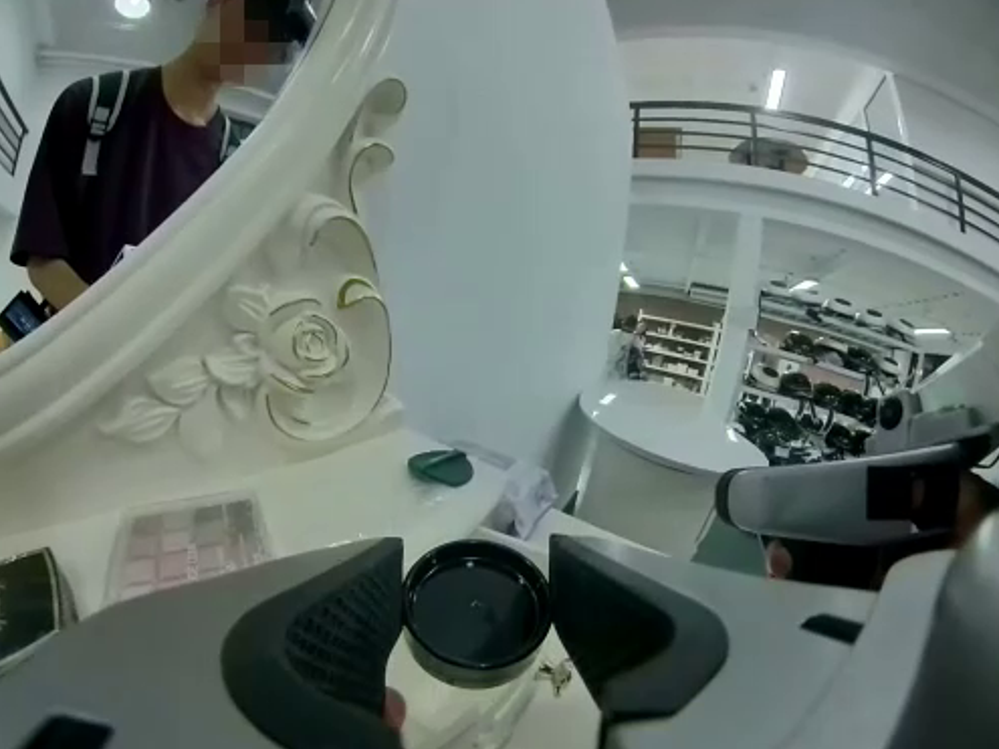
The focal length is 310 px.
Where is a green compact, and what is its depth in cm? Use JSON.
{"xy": [440, 467], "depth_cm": 24.3}
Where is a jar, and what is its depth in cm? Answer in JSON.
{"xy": [475, 608], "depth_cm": 8.6}
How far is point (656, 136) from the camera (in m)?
2.43
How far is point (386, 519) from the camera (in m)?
0.18
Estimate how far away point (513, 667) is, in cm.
7.3
